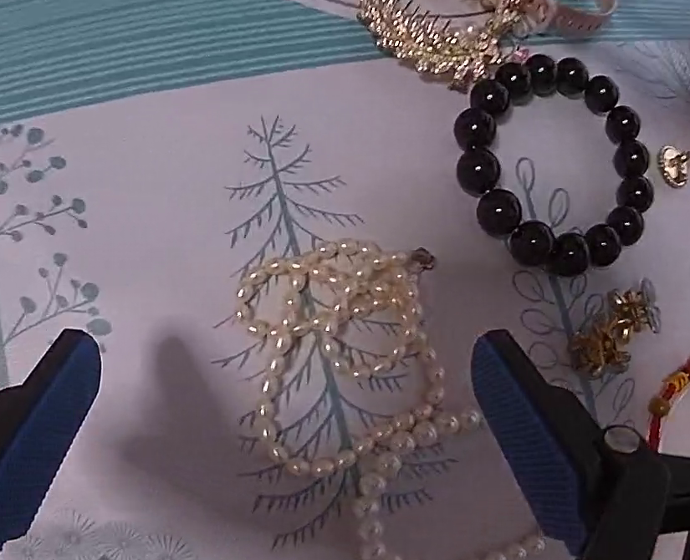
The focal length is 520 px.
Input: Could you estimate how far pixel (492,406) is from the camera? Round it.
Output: Around 11 centimeters.
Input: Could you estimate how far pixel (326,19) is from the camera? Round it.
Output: Around 18 centimeters.
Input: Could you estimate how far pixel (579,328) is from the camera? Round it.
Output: Around 17 centimeters.
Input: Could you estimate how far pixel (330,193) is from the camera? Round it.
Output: Around 17 centimeters.
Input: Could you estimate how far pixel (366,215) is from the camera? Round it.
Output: Around 17 centimeters.
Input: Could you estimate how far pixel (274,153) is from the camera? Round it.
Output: Around 17 centimeters.
